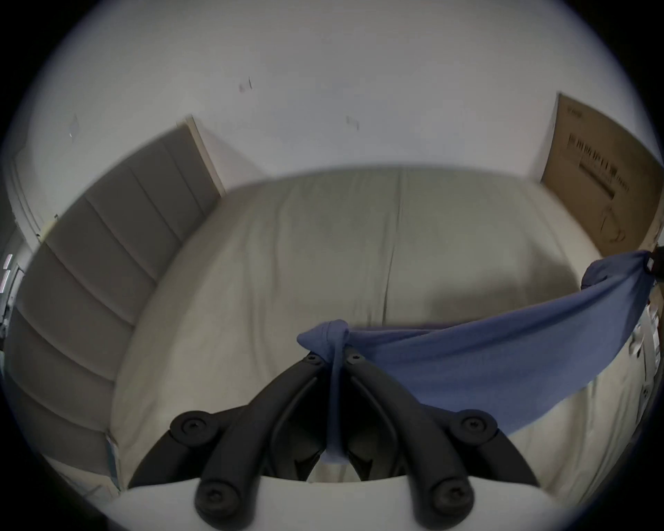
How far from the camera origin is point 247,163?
26.48 inches

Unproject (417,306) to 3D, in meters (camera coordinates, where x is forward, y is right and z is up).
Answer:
(0.257, 0.121, -0.056)

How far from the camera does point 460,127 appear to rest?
47.8 centimetres

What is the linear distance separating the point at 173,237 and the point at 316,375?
2.137 feet

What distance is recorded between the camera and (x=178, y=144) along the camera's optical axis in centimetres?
45.6

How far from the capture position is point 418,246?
0.326 metres

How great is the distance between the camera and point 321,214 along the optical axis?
1.406ft

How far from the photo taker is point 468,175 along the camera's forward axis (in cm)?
47.6

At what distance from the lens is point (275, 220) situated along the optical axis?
0.447 meters

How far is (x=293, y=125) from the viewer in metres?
0.558

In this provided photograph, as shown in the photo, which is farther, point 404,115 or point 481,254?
point 404,115

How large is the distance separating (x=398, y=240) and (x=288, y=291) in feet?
0.697

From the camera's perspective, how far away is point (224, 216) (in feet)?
1.720

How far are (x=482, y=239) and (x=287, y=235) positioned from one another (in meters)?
0.399

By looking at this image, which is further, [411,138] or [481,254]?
[411,138]

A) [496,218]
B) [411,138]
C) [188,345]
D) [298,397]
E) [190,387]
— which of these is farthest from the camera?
[411,138]

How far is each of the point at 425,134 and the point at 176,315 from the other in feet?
2.883

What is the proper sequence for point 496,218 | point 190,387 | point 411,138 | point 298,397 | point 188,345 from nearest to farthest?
point 298,397
point 190,387
point 188,345
point 496,218
point 411,138

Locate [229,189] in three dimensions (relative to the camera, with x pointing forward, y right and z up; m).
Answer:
(0.673, -0.408, 0.306)

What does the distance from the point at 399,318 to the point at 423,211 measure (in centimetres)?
25.3

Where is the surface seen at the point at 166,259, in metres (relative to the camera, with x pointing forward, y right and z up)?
(0.456, -0.498, 0.021)

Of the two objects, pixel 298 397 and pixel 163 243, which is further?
pixel 163 243

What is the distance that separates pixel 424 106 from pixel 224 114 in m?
0.696
